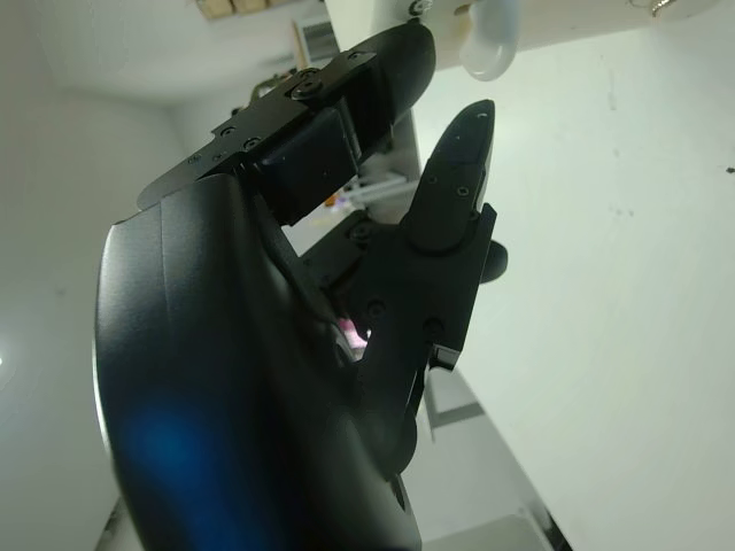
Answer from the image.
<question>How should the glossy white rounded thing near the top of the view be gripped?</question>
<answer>Gently, with light finger pressure</answer>
<question>depth of the point seen at [492, 45]
Use mm. Digits only.</question>
<answer>111</answer>
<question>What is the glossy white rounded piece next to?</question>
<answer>It is next to the tips of the black gripper's fingers.</answer>
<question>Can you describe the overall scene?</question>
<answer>A large black robotic gripper with jointed fingers fills much of the view, with a blue glow on its body. Behind it is a pale room seen at a tilt, with a broad white surface on the right and some blurry clutter in the background.</answer>
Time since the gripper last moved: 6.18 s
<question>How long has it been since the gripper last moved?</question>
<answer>It has been 6.18 s since the gripper last moved.</answer>
